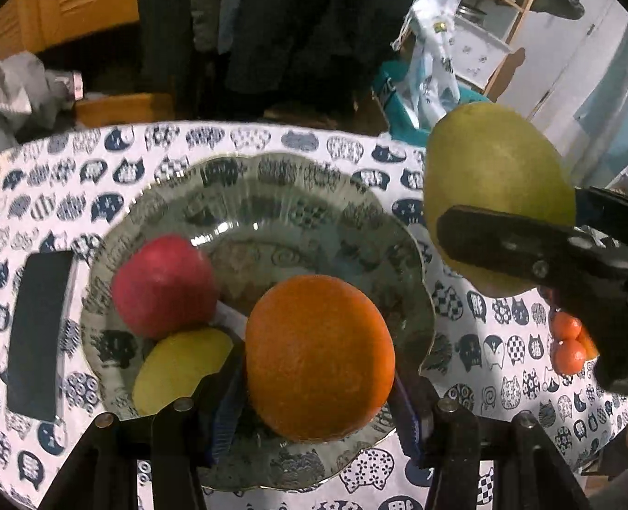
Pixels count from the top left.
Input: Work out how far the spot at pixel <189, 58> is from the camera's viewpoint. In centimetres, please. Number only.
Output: 39.0
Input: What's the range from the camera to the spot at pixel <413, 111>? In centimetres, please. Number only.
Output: 49.2
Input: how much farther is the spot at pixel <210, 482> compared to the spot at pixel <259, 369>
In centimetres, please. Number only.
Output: 2.7
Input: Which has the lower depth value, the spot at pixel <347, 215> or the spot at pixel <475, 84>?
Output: spot at pixel <347, 215>
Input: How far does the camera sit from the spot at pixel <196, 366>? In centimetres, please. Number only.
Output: 13.6
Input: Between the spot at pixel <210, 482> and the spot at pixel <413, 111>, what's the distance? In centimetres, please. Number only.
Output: 61.8
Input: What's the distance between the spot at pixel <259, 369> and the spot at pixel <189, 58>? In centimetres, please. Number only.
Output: 54.7
